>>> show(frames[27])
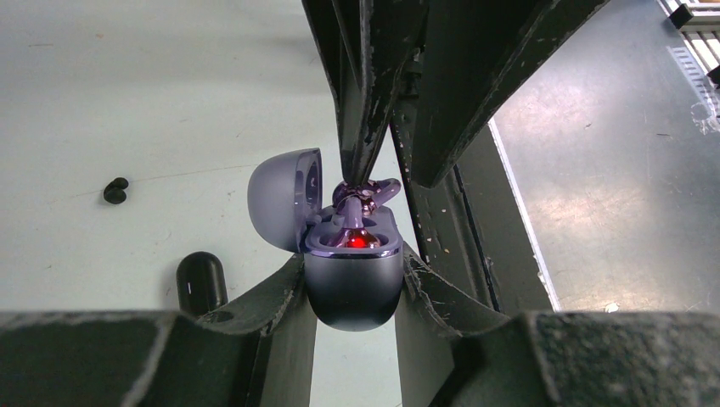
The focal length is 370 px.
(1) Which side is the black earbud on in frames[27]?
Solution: Left
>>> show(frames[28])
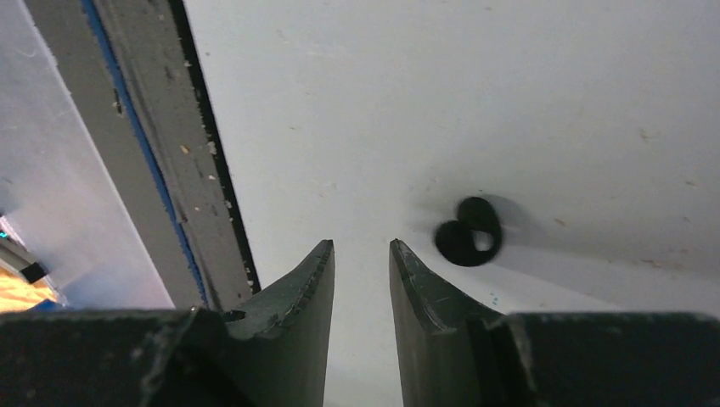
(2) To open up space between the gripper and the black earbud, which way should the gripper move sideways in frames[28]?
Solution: Left
